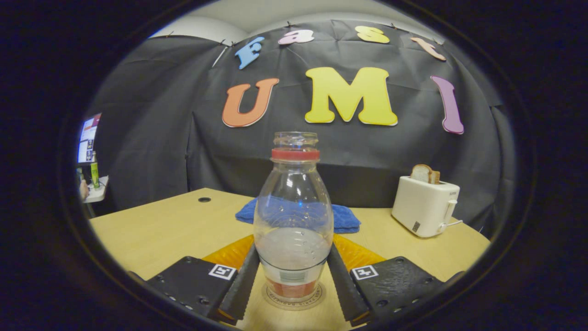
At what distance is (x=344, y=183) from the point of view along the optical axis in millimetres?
524

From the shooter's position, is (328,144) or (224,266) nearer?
(224,266)

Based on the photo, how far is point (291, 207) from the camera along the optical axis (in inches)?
3.38

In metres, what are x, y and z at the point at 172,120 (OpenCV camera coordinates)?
(-0.856, -0.386, 0.718)

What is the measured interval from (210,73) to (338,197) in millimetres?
1422

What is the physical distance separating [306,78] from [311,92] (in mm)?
98

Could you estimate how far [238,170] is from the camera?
68.7 cm

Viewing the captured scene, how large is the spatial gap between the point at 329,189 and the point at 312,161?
0.479 m

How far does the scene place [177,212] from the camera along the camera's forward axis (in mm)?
348

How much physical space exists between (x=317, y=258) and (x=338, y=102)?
58.1cm

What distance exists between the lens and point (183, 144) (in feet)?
2.692

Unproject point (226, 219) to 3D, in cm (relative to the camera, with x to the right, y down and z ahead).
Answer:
(-19.2, 15.9, 36.5)

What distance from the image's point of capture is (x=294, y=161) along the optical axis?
0.292 ft

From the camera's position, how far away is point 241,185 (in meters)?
0.689

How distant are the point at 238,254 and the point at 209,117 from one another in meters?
0.979

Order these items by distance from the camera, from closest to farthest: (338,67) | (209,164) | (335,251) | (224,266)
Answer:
1. (224,266)
2. (335,251)
3. (338,67)
4. (209,164)

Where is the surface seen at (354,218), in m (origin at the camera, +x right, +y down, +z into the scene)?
(0.175, 0.163, 0.390)

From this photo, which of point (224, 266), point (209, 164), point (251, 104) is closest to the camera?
point (224, 266)

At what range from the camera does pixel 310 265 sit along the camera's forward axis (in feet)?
0.280

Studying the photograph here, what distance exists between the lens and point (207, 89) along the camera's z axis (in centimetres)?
85.0

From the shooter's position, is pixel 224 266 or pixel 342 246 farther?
pixel 342 246

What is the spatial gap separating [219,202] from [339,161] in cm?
47.7
